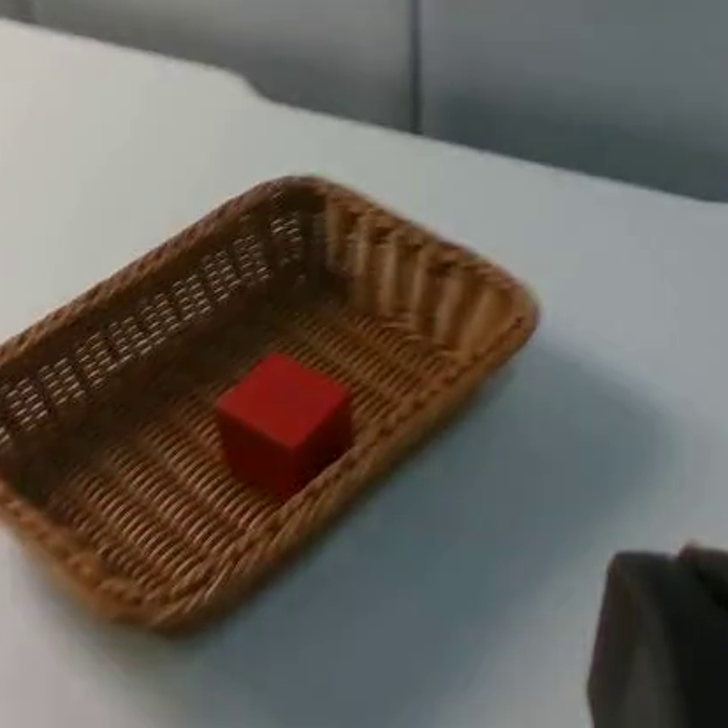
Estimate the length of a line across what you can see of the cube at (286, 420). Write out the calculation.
True span ≈ 7.1 cm
Opposite edges: (232, 469), (333, 378)
Span in the image = sqrt((333 - 232)^2 + (469 - 378)^2) = 136 px
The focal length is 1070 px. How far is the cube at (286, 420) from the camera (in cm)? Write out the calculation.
Depth = focal length * true span / span in the image = 1070 * 7.1 / 136 = 55.9 cm
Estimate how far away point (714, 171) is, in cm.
76.7
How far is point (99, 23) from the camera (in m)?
0.972
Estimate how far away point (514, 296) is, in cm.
56.7
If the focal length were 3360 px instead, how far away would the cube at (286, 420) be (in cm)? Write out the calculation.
Depth = focal length * true span / span in the image = 3360 * 7.1 / 136 = 175.4 cm
